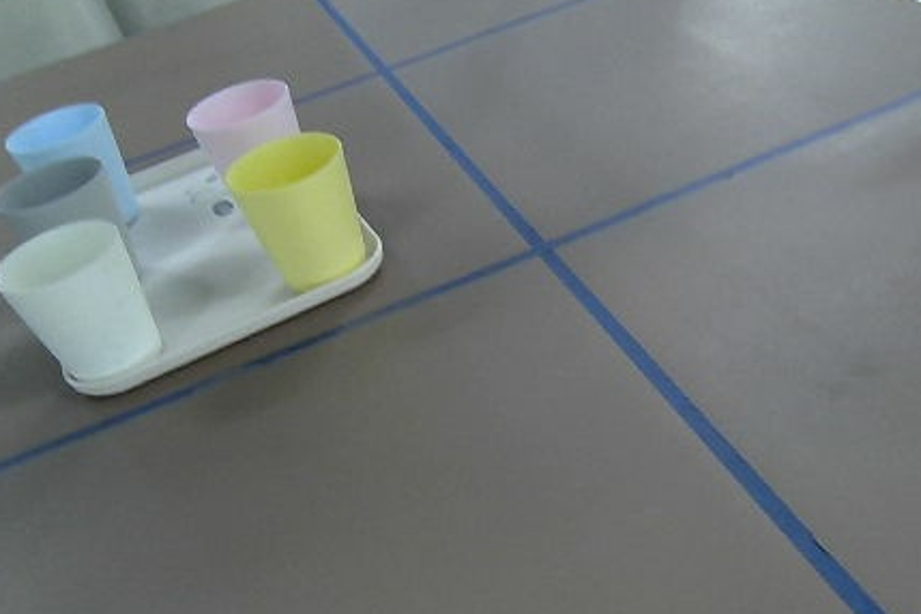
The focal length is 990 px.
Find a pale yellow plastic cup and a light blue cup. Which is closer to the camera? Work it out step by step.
Pale yellow plastic cup: at (290, 185), depth ≈ 59.9 cm
Light blue cup: at (65, 132), depth ≈ 76.8 cm
Comparison: 59.9 < 76.8
Closer: pale yellow plastic cup
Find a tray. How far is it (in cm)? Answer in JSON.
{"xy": [213, 286], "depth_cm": 69.9}
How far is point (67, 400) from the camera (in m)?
0.630
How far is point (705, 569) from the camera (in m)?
0.426
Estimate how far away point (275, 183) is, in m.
0.652
